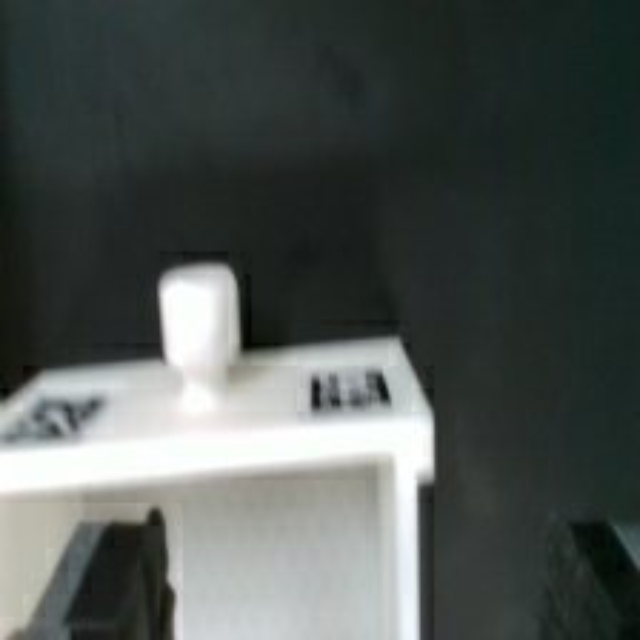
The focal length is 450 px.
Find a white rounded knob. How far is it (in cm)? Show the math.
Pixel: (198, 304)
Edges: (164, 335), (238, 335)
Span in the image = 238 - 164 = 74 px
True span: about 1.7 cm
Distance from the camera = focal length * true span / span in the image = 450 * 1.7 / 74 = 10.3 cm
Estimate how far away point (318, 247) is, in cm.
13.8
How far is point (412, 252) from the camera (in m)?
0.139
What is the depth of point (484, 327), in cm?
14.3
